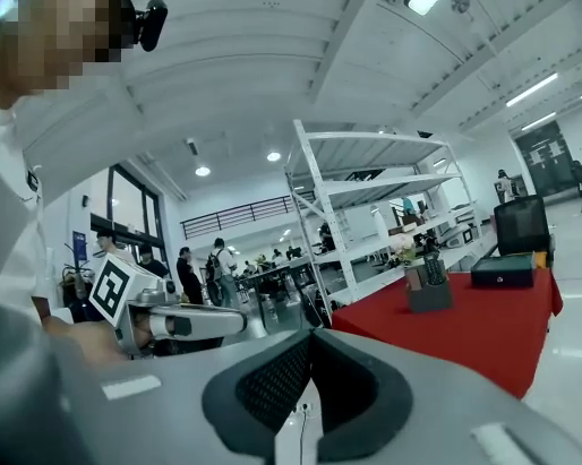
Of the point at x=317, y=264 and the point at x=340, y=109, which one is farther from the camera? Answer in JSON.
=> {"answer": "point at x=340, y=109"}
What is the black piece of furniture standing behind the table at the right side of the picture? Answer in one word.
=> Chair
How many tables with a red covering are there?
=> There is one table with a red covering.
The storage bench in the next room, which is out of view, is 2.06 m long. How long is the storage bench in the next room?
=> The storage bench in the next room is 2.06 m long.
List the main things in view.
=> Gripper, people, shelving, covered table, chair, railing, ceiling lights
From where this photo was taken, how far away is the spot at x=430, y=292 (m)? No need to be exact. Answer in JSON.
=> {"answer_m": 0.5}
